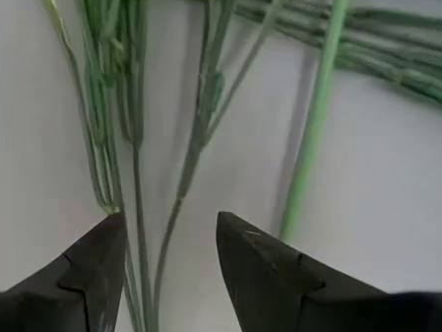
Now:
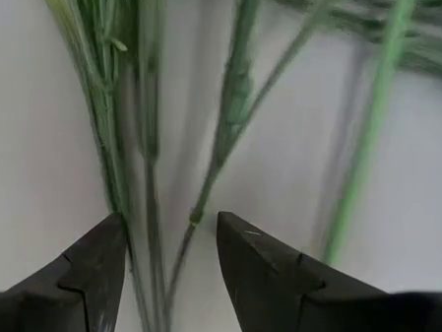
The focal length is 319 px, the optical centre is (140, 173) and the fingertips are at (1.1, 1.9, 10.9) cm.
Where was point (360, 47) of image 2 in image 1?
[307, 51]
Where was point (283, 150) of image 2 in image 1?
[247, 141]
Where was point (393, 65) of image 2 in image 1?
[334, 65]
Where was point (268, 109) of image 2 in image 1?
[235, 104]
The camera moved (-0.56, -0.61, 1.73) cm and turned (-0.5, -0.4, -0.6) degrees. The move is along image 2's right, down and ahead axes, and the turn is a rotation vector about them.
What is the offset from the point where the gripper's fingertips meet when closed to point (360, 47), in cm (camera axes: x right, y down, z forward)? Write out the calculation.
In image 1: (307, 51)
Lens distortion: small
With the camera's turn undone = (307, 51) rotated by (0.5, 0.4, 0.6) degrees = (312, 49)
Shift in x = 312 - 360 = -48 px
Pixels from centre = 312 - 140 = 172 px
Depth = (focal length * move right - pixels from centre * move ahead) / shift = (319 * (-0.56) - 172 * 1.73) / (-48) = (-178.64 - 297.56) / (-48) = -476.2 / (-48) = 9.9 cm
Right of the camera ~ 7.0 cm
Down from the camera ~ -4.0 cm
From the fingertips = (right, down, depth) - fingertips = (7.0, -4.0, 9.9) - (1.1, 1.9, 10.9) = (5.9, -5.9, -1.0) cm
Would the fingertips close on that exact spot? no
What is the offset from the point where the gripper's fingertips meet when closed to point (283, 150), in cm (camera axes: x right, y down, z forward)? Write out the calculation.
In image 1: (247, 141)
Lens distortion: small
With the camera's turn undone = (247, 141) rotated by (0.5, 0.4, 0.6) degrees = (250, 139)
Shift in x = 250 - 283 = -33 px
Pixels from centre = 250 - 140 = 110 px
Depth = (focal length * move right - pixels from centre * move ahead) / shift = (319 * (-0.56) - 110 * 1.73) / (-33) = (-178.64 - 190.3) / (-33) = -368.94 / (-33) = 11.2 cm
Right of the camera = (x - centre x) * depth / focal length = (283 - 140) * 11.2 / 319 = 5.0 cm
Down from the camera = (y - centre y) * depth / focal length = (150 - 173) * 11.2 / 319 = -0.8 cm
From the fingertips = (right, down, depth) - fingertips = (5.0, -0.8, 11.2) - (1.1, 1.9, 10.9) = (3.9, -2.7, 0.3) cm
Would the fingertips close on that exact spot? no
